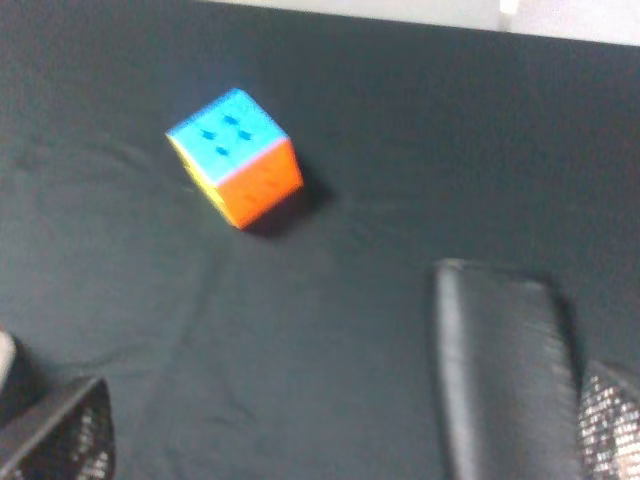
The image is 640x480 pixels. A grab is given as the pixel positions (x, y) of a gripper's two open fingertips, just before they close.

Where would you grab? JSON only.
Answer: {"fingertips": [[193, 207], [279, 125]]}

